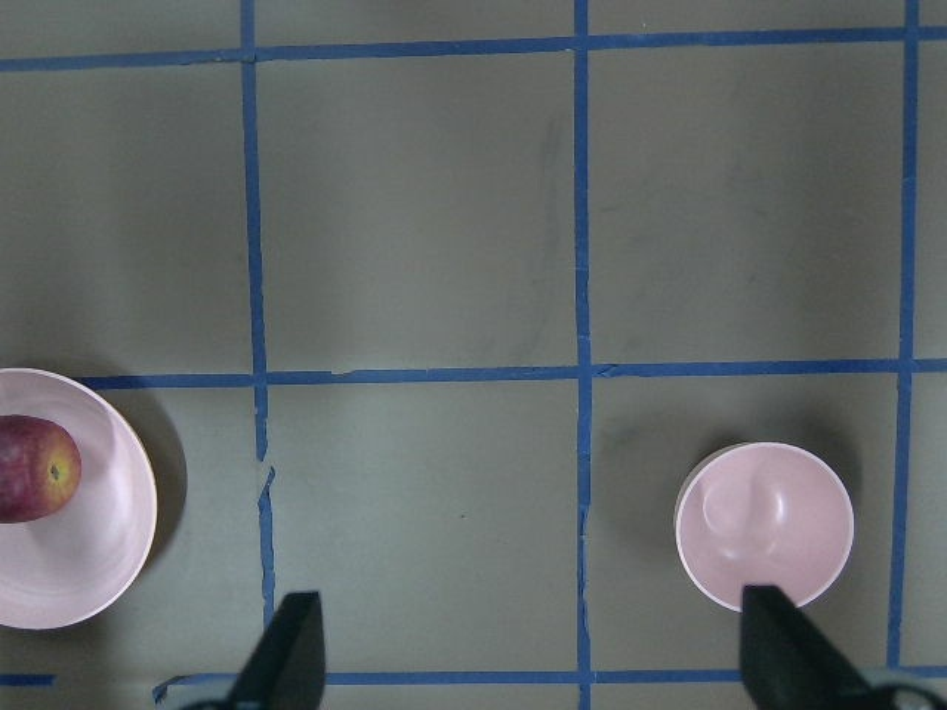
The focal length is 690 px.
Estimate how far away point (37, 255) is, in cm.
50.9
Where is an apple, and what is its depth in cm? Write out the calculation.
Pixel: (40, 462)
Edges: (40, 419), (40, 516)
Size in the image = 516 - 419 = 97 px
Actual size ≈ 6.7 cm
Depth = focal length · actual size / size in the image = 690 · 6.7 / 97 = 47.7 cm
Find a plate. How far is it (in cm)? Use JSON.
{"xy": [70, 561], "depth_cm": 52.2}
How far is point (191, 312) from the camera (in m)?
0.509
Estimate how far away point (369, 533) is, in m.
0.518
